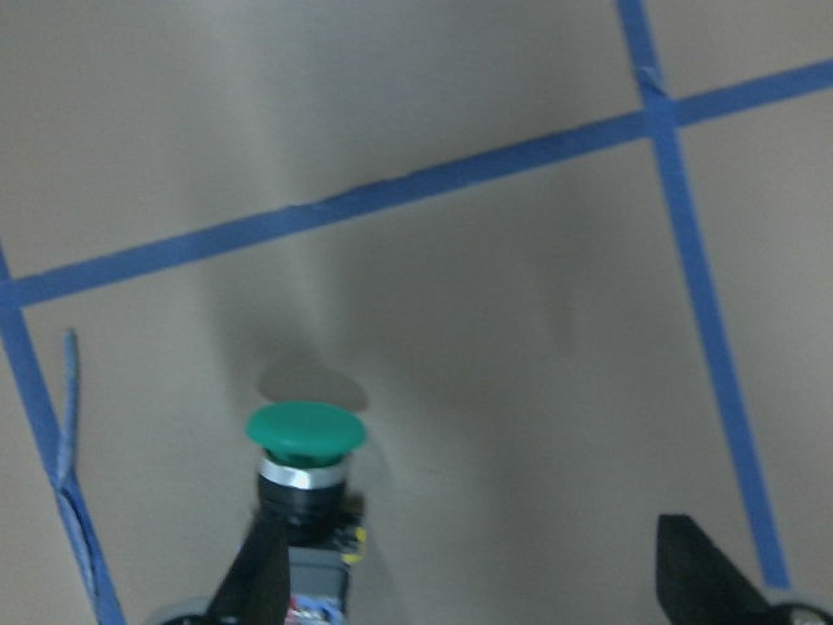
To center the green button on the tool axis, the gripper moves five centimetres to the left and two centimetres up.
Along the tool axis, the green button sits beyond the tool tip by three centimetres.
